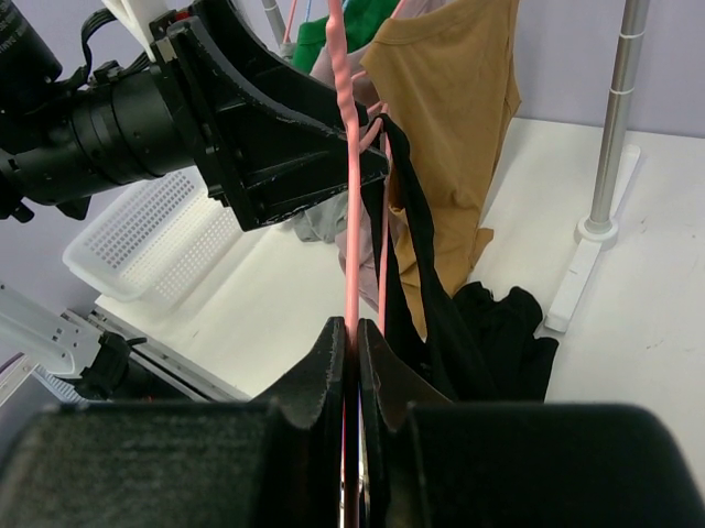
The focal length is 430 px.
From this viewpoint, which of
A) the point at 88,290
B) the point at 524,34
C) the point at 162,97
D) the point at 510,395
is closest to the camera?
the point at 162,97

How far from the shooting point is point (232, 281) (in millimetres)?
805

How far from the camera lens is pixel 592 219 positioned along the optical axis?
62.9cm

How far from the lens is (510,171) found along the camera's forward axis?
781 mm

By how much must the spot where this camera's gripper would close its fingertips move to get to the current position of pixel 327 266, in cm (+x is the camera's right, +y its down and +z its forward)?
(-5.0, -2.3, 61.5)

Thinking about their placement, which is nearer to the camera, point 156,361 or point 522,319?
point 522,319

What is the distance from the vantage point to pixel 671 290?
22.78 inches

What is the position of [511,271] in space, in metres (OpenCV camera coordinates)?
(0.238, 0.004, 0.662)

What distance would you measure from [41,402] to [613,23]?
1.137 m

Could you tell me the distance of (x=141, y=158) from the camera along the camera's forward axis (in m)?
0.243

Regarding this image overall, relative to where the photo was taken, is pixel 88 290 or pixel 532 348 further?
pixel 88 290

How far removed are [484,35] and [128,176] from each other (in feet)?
1.512

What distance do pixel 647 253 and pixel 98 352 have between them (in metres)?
0.799

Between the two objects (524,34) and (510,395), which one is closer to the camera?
(510,395)

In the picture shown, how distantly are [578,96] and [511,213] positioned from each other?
10.16 inches

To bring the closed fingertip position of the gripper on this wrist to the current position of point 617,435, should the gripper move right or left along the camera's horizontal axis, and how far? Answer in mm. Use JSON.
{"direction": "right", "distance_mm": 22}

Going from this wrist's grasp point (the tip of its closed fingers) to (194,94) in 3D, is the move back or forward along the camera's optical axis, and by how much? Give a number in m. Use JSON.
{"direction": "forward", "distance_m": 0.047}

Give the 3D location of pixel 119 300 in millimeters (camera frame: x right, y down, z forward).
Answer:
(-435, 59, 785)

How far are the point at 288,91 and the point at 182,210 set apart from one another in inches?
30.28

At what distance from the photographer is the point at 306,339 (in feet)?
2.243

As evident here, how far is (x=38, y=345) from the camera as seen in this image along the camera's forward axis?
1.727 ft

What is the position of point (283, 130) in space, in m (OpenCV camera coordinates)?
(-0.037, -0.069, 0.215)

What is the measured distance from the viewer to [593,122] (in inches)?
31.08

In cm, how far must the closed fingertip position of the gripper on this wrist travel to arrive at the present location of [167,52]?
15.1

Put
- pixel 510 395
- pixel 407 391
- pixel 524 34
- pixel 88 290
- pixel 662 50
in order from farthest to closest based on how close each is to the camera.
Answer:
pixel 88 290 > pixel 524 34 > pixel 662 50 > pixel 510 395 > pixel 407 391

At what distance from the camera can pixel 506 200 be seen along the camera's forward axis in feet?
2.442

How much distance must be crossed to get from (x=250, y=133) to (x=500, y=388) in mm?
453
